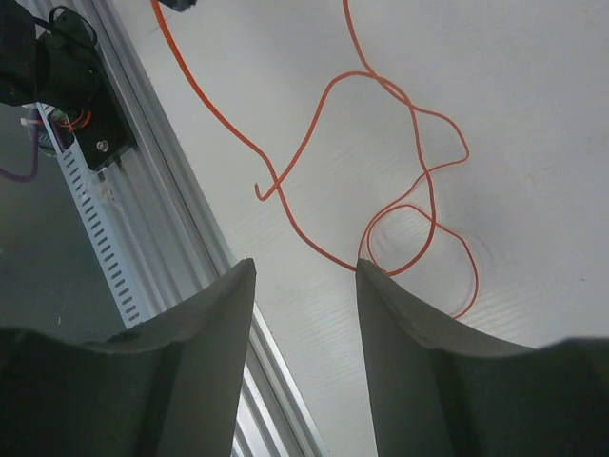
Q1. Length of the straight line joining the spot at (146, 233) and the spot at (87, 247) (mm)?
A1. 94 millimeters.

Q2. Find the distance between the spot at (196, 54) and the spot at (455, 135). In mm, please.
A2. 281 millimeters.

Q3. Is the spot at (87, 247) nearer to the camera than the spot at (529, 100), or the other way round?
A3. The spot at (529, 100).

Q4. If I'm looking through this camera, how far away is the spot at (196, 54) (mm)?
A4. 397 millimeters.

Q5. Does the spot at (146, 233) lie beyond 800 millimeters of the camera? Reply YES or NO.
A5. NO.

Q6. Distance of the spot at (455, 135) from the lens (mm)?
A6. 308 millimeters.

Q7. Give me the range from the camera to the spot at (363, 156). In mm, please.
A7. 334 millimeters.

